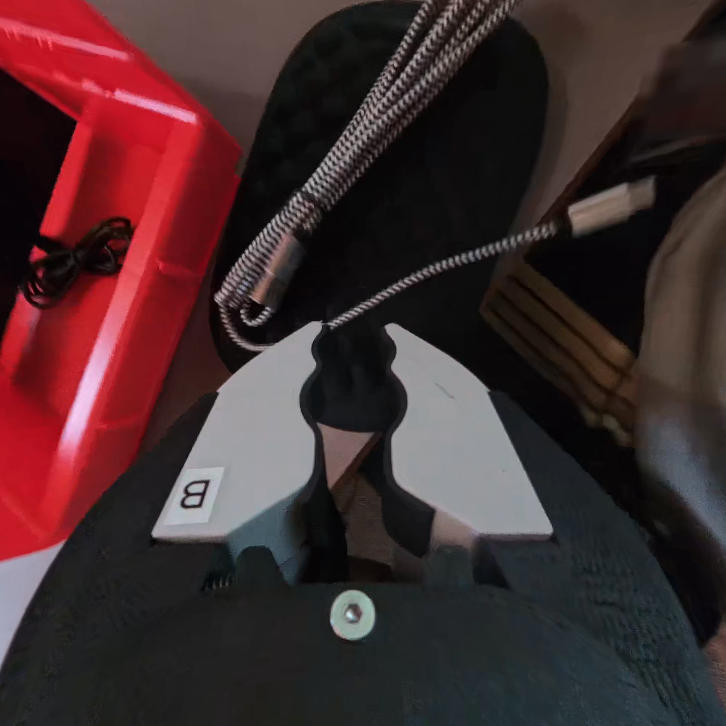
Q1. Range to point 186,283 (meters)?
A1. 0.178 m.

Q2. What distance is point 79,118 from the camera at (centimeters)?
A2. 22.8 cm.

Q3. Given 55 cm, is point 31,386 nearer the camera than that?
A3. Yes.

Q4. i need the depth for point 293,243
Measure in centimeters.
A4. 15.6 cm.

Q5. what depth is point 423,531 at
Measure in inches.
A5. 2.6 in.

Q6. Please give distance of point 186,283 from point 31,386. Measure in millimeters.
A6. 169 mm.

